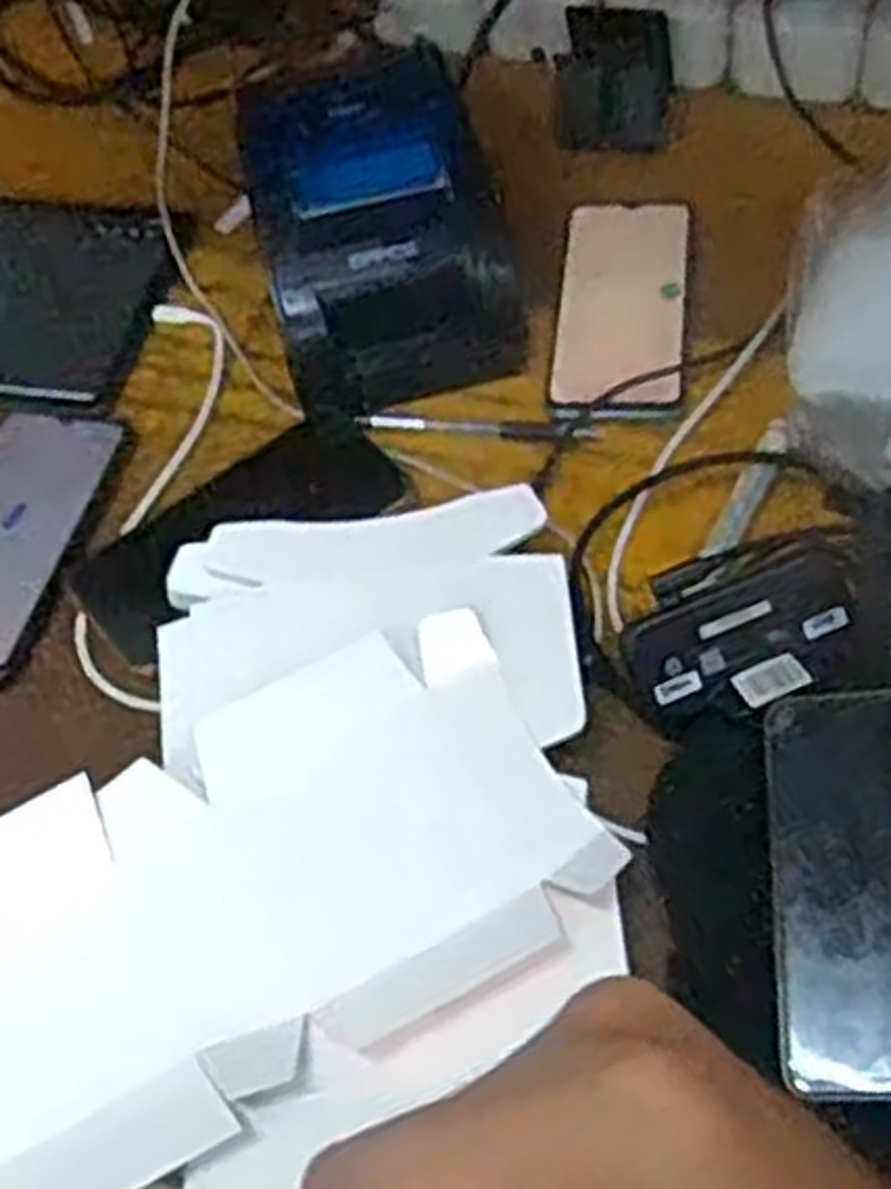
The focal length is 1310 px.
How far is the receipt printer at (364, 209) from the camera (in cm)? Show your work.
Opposite edges: (331, 60), (428, 399)
Actual size parallel to the image plane: about 18.7 cm
Apparent size = sqrt((428 - 331)^2 + (399 - 60)^2) = 353 px
Distance from the camera = focal length * actual size / apparent size = 1310 * 18.7 / 353 = 69.4 cm
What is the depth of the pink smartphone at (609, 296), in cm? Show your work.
Opposite edges: (626, 204), (613, 416)
Actual size parallel to the image plane: about 11.7 cm
Apparent size = sqrt((626 - 613)^2 + (416 - 204)^2) = 212 px
Distance from the camera = focal length * actual size / apparent size = 1310 * 11.7 / 212 = 72.3 cm
